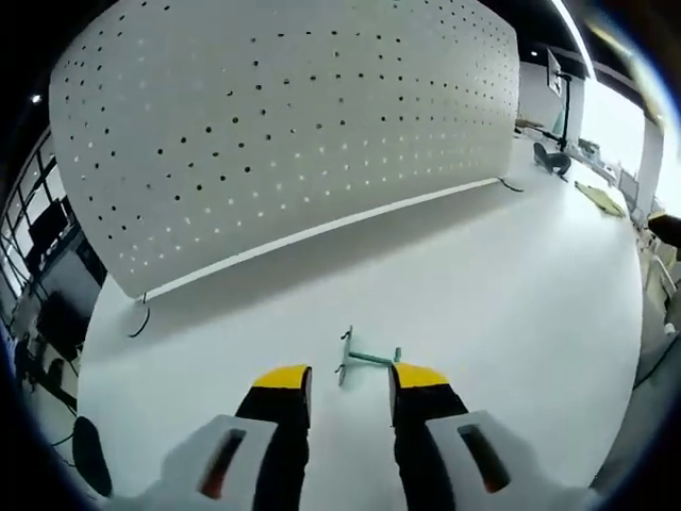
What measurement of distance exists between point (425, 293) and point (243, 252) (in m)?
0.201

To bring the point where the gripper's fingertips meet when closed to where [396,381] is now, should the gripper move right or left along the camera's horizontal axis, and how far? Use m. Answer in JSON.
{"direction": "right", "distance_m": 0.023}

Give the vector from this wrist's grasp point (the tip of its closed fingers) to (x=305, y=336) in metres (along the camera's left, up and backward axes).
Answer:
(0.029, -0.011, -0.048)

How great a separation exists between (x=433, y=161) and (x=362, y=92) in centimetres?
14.9

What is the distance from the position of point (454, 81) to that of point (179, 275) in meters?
0.436

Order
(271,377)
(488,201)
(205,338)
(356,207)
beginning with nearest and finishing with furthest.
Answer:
(271,377) < (205,338) < (356,207) < (488,201)

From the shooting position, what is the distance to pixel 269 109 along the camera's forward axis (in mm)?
162

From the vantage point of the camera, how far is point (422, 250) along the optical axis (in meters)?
0.237

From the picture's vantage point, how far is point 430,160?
0.278 m

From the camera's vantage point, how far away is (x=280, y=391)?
78 mm

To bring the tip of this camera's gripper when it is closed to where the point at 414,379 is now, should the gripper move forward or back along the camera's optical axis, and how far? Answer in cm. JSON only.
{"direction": "back", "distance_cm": 4.6}

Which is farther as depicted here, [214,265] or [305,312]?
[214,265]

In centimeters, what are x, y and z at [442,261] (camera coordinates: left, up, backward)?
(-10.2, -0.1, -22.3)

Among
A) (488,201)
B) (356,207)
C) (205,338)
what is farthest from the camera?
(488,201)

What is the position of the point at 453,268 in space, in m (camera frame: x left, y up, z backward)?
(-0.111, -0.008, -0.213)

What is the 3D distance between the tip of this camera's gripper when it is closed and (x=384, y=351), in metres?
0.050

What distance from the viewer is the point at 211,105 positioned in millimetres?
135

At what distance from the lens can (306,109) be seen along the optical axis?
6.97 inches

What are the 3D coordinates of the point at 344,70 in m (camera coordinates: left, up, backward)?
(0.001, 0.186, -0.162)

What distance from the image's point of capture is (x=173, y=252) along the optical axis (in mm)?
198

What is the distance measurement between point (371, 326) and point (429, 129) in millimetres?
252

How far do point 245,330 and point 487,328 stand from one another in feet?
0.693

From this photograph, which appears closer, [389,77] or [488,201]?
[389,77]

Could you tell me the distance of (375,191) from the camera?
0.894ft

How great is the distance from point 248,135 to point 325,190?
0.105 metres

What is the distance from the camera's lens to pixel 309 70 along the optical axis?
5.95 inches
